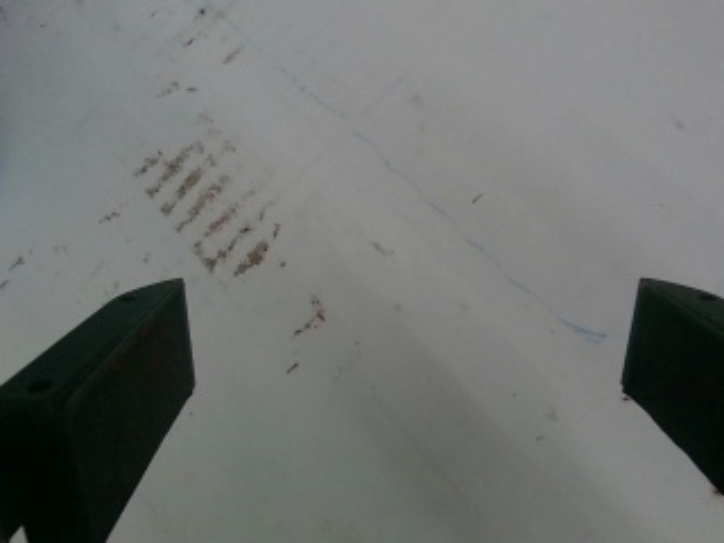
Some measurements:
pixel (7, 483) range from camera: 0.061 m
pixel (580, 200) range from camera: 0.169 m
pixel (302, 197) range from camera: 0.187 m
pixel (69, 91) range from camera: 0.224 m
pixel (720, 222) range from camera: 0.158 m
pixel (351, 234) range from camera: 0.179 m
